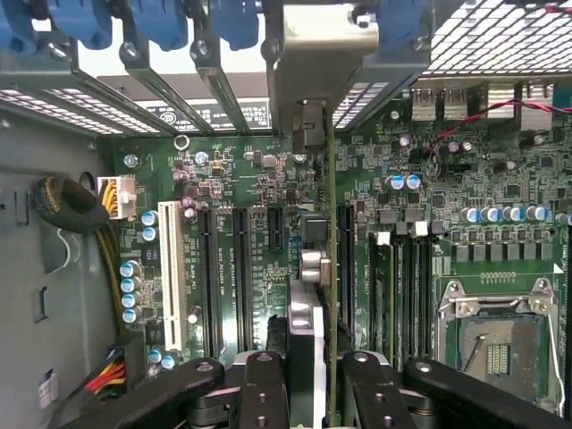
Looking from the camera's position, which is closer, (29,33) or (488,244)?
(29,33)

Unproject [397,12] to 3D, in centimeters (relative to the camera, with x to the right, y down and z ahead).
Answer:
(2.8, -5.1, 8.7)

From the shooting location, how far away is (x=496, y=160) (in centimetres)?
21.0

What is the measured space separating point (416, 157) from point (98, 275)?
0.640 feet

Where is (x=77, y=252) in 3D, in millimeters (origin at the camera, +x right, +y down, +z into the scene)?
(-100, 16, 169)

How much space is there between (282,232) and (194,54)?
124mm

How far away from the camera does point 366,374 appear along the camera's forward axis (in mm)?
95

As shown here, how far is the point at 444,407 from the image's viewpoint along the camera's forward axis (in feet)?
0.298

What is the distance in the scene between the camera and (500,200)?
212mm

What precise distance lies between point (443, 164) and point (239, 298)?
0.461ft

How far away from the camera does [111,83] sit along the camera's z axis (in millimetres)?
115

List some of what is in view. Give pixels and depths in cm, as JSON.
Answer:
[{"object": "green motherboard", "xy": [259, 192], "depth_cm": 20.9}, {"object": "gpu", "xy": [332, 268], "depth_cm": 12.0}]

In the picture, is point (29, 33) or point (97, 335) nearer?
point (29, 33)

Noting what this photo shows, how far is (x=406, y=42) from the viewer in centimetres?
9.7

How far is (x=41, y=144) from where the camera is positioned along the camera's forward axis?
0.507ft

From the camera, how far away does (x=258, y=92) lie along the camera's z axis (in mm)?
131

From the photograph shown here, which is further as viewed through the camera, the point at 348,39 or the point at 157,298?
the point at 157,298

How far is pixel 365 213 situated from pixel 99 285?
16.0 centimetres
